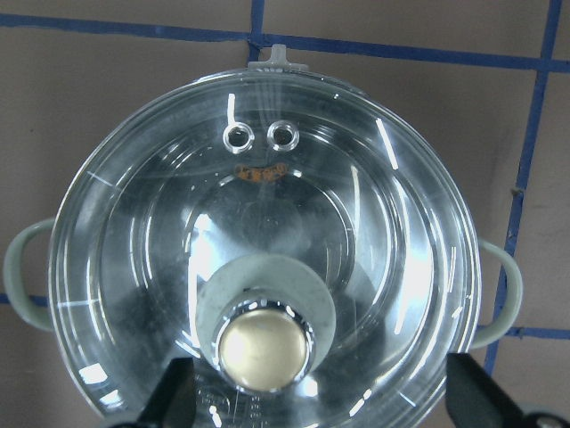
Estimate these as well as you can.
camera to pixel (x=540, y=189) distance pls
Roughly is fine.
Looks like 36 cm.

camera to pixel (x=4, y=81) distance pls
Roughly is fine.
Looks like 34 cm.

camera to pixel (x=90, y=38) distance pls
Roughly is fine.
Looks like 33 cm.

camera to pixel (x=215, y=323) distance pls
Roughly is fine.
Looks like 19 cm.

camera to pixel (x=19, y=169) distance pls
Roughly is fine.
Looks like 35 cm.

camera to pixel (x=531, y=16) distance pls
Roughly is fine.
Looks like 34 cm.

